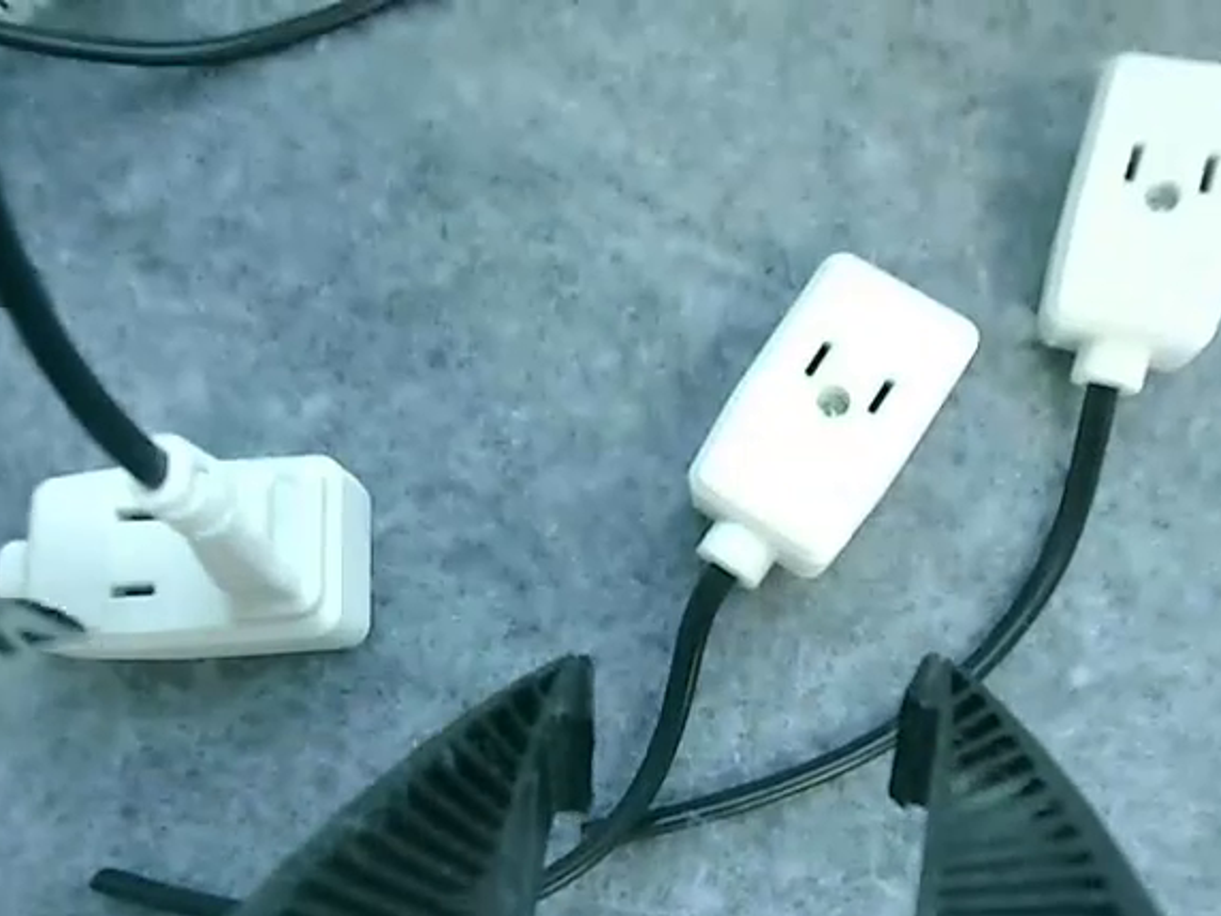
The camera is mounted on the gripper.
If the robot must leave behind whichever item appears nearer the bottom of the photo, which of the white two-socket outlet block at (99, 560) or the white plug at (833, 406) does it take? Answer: the white plug
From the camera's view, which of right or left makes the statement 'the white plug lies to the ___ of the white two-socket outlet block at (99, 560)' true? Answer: right
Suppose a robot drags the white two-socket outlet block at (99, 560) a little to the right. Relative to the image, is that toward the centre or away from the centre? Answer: toward the centre
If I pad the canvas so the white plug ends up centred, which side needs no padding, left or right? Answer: left
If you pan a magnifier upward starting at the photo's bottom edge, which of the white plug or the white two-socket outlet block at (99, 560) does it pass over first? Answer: the white two-socket outlet block
